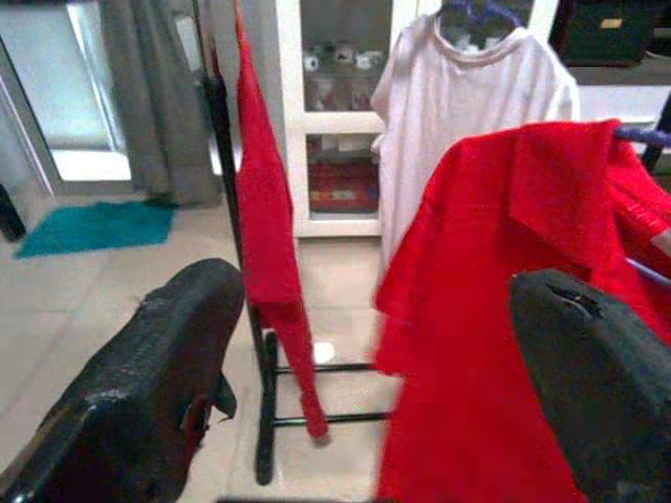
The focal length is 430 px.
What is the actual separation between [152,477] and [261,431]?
3.172ft

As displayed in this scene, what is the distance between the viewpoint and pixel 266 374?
0.951 metres

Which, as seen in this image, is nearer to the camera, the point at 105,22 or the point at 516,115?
the point at 516,115

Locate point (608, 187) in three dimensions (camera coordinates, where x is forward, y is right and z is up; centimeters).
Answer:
(26.2, 16.6, 4.1)

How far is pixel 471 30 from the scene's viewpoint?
0.610 metres

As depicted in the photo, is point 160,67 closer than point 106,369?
No

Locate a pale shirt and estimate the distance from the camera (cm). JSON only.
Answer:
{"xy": [471, 95], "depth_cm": 61.8}

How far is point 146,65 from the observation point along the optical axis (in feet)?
4.556

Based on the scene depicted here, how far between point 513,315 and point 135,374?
80 mm

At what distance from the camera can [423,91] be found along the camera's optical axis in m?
0.653

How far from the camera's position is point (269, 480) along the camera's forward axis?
87.6cm

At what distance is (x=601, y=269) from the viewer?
0.851ft

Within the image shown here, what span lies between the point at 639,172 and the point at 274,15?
1066 millimetres

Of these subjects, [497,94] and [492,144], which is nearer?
[492,144]

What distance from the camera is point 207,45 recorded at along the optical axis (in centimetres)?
54.6

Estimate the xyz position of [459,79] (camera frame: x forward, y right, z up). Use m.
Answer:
(0.618, 0.174, 0.255)

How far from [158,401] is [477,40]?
675 millimetres

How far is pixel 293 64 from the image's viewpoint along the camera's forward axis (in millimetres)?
1154
